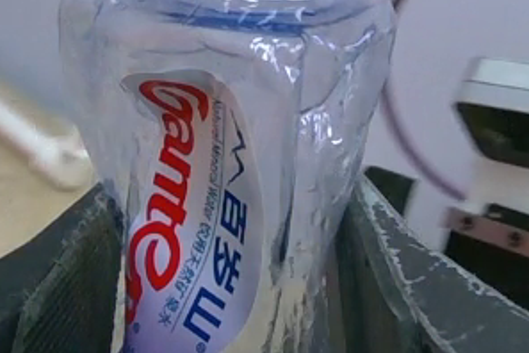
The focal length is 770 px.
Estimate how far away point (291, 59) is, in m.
0.102
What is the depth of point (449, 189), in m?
0.775
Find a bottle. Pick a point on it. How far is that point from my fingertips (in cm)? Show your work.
Where the fingertips would meet: pixel (236, 189), depth ≈ 14.8 cm
Bottle: pixel (225, 52), depth ≈ 10.0 cm
Forward = object depth - fingertip depth = 10.0 - 14.8 = -4.8 cm
Right of the fingertips ≈ 0.1 cm
Down from the fingertips ≈ -2.6 cm
Straight-line distance = sqrt(forward^2 + right^2 + down^2) = sqrt((-4.8)^2 + 0.1^2 + (-2.6)^2) = 5.5 cm
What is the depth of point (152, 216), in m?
0.110
